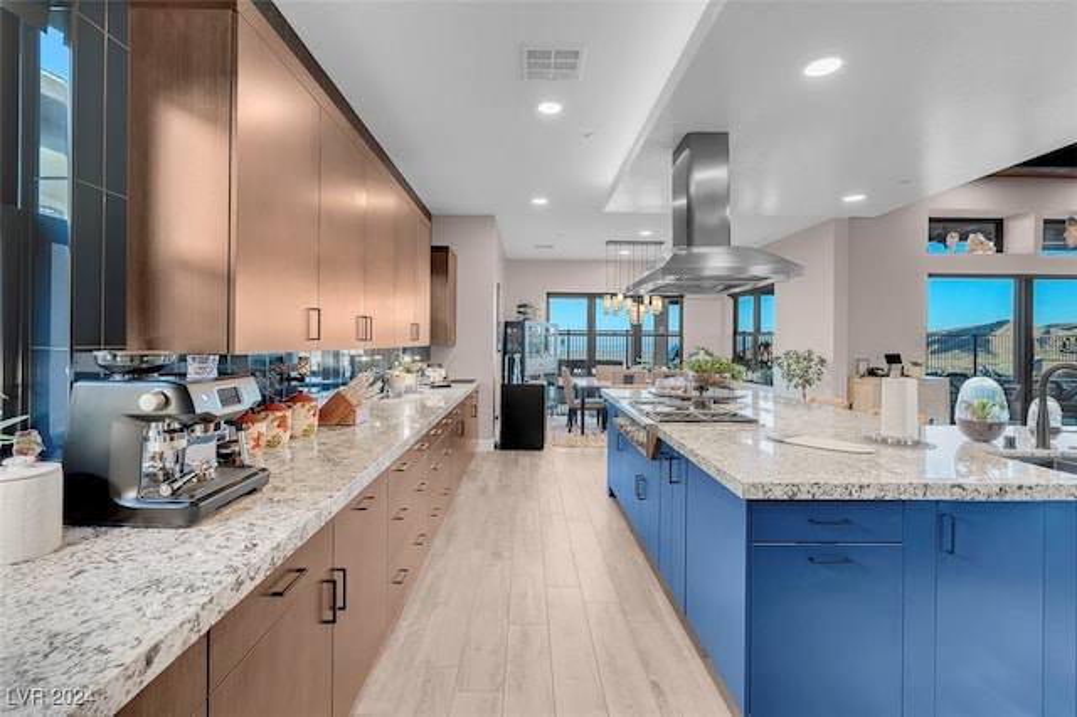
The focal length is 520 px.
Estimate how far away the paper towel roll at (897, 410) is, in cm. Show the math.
Endpoints: (901, 377), (901, 442)
Physical size ≈ 25.9 cm
Apparent size = 442 - 377 = 65 px
Distance from the camera = focal length * physical size / apparent size = 520 * 25.9 / 65 = 207.2 cm
